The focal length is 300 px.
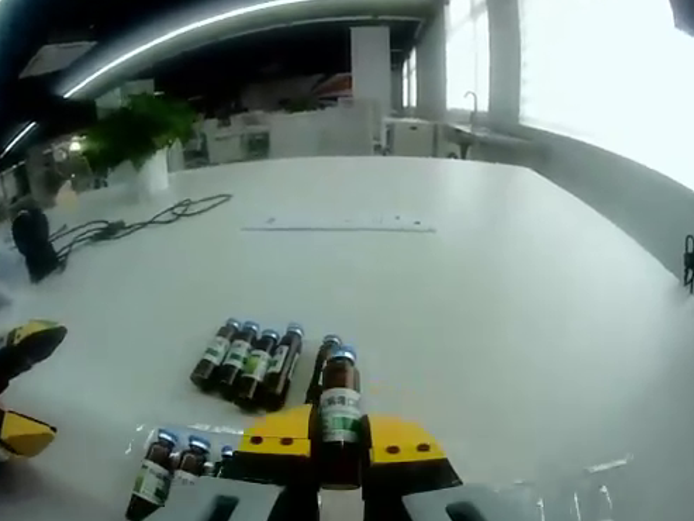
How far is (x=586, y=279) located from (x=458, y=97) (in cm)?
321.8

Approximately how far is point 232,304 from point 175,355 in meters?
0.08

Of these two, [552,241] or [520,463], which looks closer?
[520,463]

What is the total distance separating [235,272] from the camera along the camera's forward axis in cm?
33.5

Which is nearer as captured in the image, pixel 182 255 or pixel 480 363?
pixel 480 363

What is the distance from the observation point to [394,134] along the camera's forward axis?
2.65 metres

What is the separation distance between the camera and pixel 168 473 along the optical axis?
11.5 centimetres

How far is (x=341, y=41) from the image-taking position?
3712 mm

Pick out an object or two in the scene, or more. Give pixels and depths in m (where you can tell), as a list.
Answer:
- black cable [144,220]
- white table [475,302]: 0.271 m

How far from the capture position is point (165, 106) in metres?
0.63

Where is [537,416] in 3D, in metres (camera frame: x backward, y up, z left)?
(-0.156, -0.108, -0.133)

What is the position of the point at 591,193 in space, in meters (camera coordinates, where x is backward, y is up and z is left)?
(-0.933, 0.296, -1.046)

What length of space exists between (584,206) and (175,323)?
806mm

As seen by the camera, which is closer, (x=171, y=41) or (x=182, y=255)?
(x=182, y=255)

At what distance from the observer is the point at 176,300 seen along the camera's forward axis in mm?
288

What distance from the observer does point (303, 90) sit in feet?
13.29

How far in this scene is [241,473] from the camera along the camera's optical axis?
5.9cm

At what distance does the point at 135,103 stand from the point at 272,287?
73.9cm
